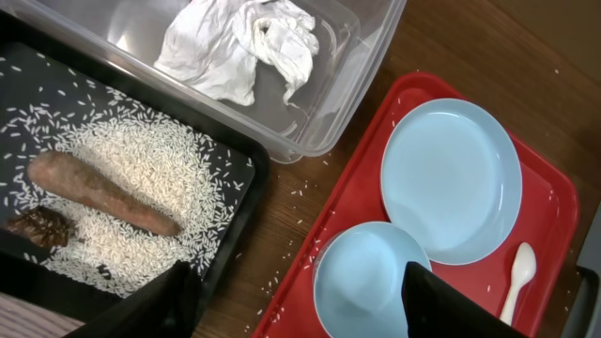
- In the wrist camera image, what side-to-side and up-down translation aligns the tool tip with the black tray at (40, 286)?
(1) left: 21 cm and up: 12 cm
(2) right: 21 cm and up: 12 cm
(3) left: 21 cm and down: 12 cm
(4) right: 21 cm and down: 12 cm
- 3
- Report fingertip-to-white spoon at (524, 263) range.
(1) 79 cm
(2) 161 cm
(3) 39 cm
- 3
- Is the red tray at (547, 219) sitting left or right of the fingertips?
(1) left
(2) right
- 2
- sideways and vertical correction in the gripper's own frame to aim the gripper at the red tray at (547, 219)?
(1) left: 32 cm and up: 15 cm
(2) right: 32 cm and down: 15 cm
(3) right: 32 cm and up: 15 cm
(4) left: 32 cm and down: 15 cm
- 2
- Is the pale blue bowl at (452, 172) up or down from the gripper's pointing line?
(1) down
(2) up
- 1
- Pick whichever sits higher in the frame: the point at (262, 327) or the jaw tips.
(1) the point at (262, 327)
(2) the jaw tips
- 2
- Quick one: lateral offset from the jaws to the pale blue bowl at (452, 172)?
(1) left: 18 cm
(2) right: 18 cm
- 2
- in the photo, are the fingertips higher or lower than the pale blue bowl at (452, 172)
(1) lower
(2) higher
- 1
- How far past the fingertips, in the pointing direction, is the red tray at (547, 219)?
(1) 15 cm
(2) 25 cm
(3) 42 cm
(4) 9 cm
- 2
